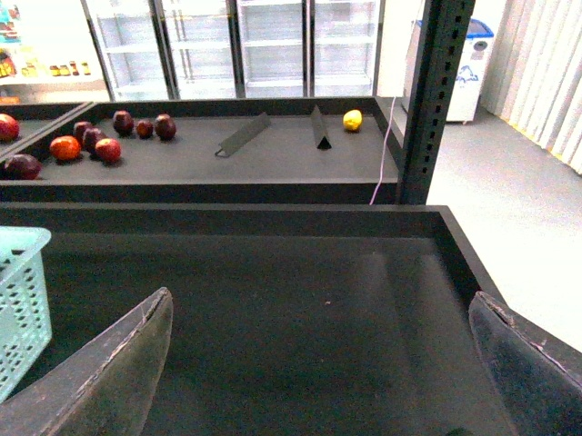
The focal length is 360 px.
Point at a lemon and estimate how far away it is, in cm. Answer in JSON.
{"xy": [353, 120], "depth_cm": 131.8}
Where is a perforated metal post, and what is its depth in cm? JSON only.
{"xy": [436, 99], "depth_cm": 66.0}
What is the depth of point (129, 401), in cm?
7.8
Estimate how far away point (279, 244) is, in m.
0.788
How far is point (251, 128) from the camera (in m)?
1.343
